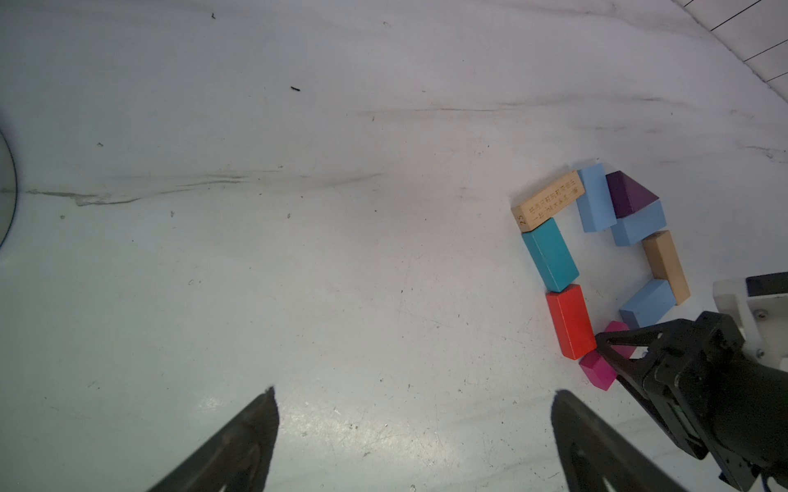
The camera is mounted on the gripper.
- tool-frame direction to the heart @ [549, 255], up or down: down
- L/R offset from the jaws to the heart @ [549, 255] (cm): right: 13.5
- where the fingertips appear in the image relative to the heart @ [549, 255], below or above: below
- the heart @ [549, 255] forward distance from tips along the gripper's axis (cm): 15.9
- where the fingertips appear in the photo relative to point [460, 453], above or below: above
